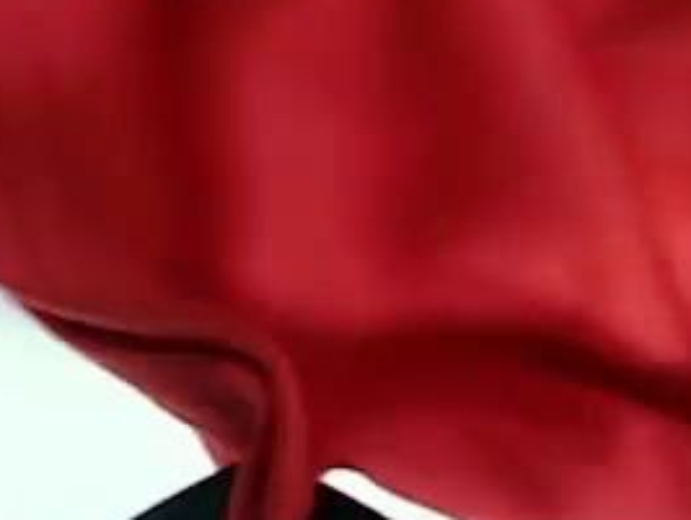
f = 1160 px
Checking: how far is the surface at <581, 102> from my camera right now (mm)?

133 millimetres.

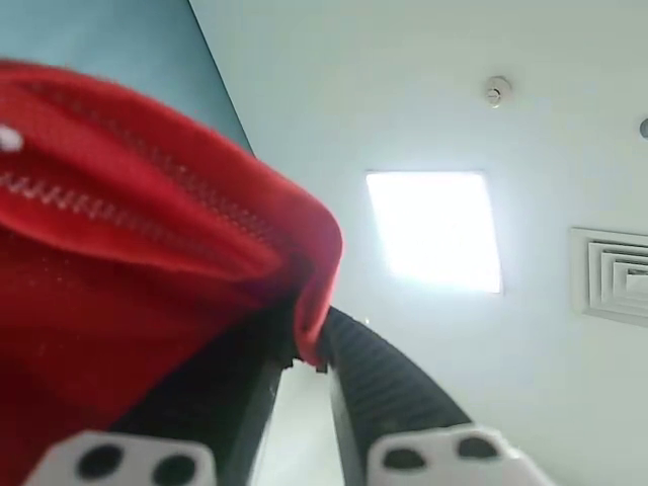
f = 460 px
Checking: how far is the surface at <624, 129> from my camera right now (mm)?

1426 millimetres.

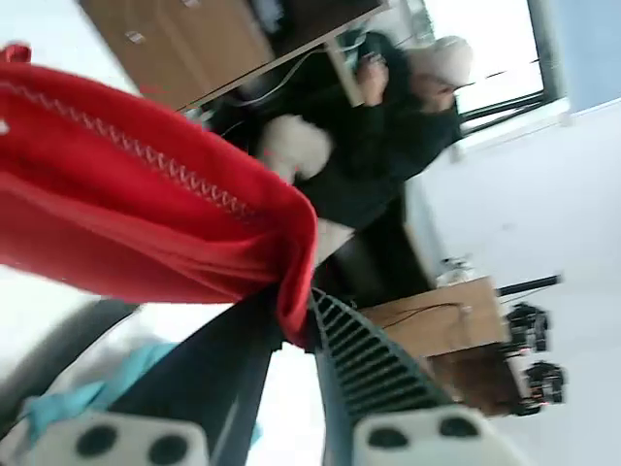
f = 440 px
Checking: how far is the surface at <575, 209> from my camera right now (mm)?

2425 millimetres.

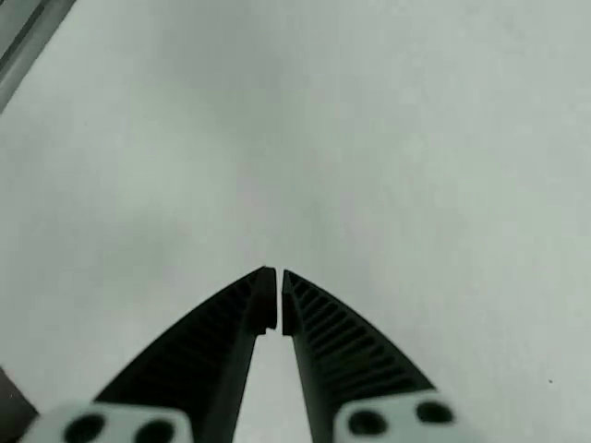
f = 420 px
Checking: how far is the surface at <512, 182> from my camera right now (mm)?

174 millimetres.

